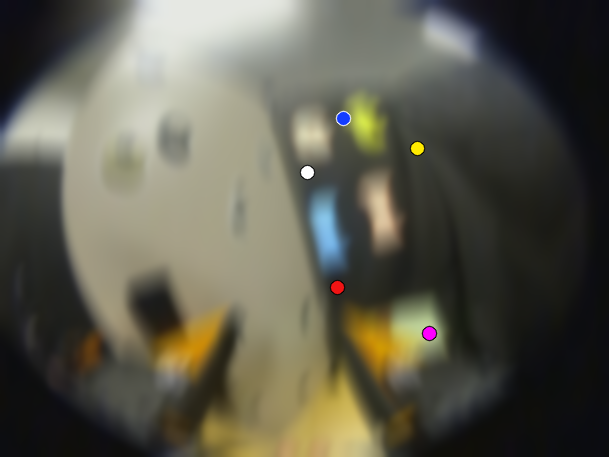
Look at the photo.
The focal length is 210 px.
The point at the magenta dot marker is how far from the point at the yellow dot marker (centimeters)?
~95.6 centimeters
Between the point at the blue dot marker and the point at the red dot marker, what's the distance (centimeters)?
~98.0 centimeters
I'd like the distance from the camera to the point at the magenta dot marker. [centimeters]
~47.6 centimeters
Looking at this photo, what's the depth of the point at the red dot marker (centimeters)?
~90.5 centimeters
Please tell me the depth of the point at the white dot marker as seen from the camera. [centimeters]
~89.4 centimeters
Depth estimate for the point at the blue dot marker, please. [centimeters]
~93.3 centimeters
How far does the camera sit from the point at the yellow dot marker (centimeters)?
~88.0 centimeters
